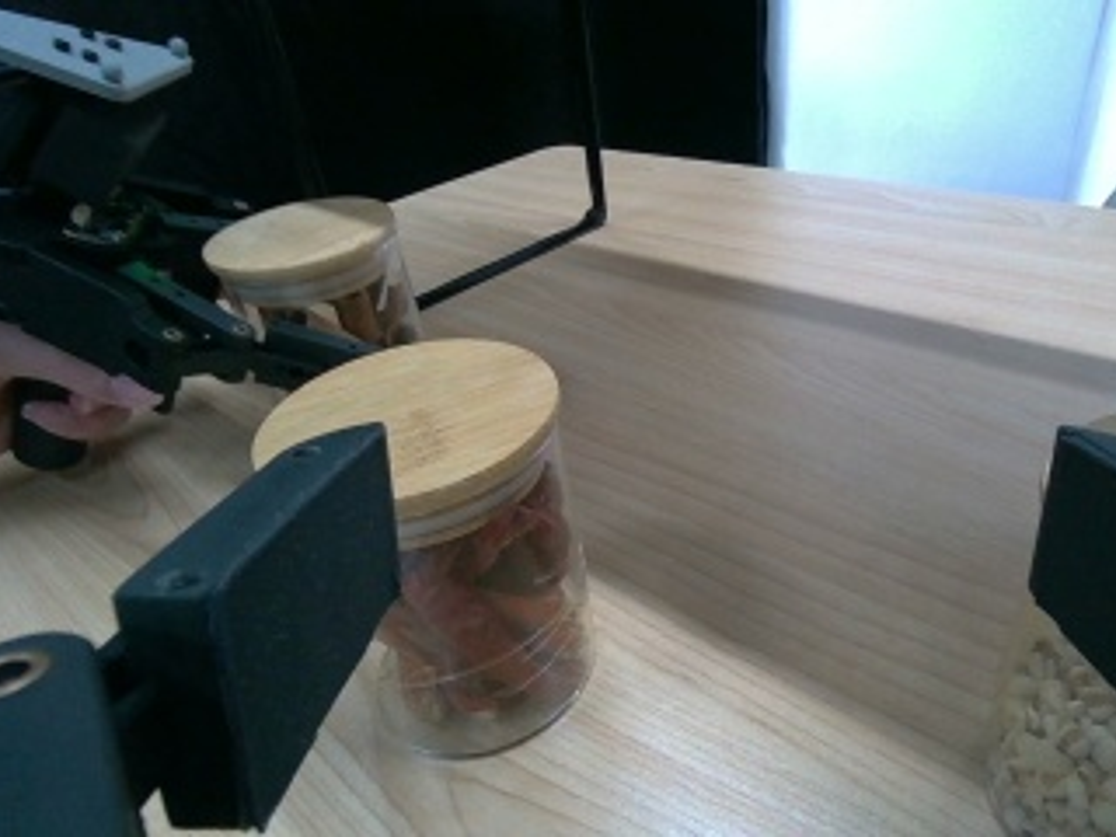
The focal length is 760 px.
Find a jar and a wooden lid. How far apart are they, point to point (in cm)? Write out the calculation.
Jar: pixel (486, 632), depth: about 17.3 cm
Wooden lid: pixel (462, 395), depth: about 17.3 cm
Offset in the image plane: about 5.4 cm
Depth offset = 17.3 - 17.3 = 0.0 cm
Total distance = sqrt(offset in the image plane^2 + depth offset^2) = sqrt(5.4^2 + 0.0^2) = 5.4 cm
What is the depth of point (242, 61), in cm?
117.3
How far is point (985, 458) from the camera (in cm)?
27.5
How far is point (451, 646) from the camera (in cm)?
17.1
